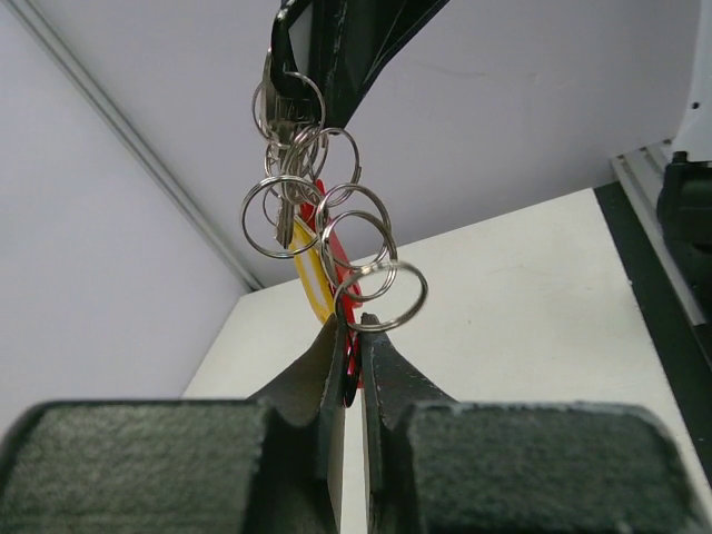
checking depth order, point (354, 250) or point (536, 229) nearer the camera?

Point (536, 229).

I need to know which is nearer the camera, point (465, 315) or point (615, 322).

Point (615, 322).

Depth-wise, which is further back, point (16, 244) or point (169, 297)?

Point (169, 297).

